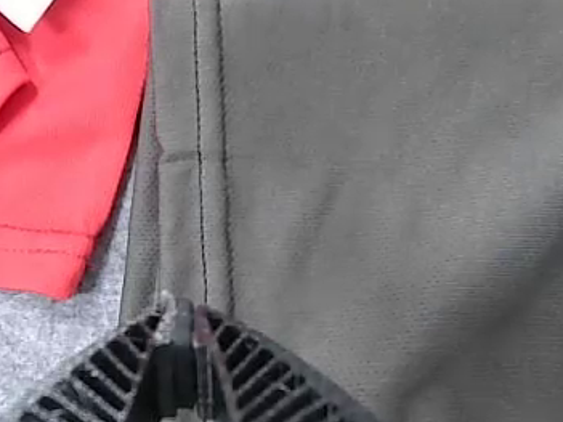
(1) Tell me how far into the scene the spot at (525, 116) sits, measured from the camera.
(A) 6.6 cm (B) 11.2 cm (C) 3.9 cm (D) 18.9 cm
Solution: (D) 18.9 cm
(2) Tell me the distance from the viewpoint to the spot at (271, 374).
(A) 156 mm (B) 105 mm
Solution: (B) 105 mm
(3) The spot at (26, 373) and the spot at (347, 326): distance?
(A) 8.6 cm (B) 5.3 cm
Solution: (A) 8.6 cm
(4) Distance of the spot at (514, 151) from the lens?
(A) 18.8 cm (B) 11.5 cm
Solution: (A) 18.8 cm
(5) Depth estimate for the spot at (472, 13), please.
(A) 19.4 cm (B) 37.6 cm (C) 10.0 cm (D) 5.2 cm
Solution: (A) 19.4 cm
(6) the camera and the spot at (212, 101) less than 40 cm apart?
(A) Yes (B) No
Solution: (A) Yes
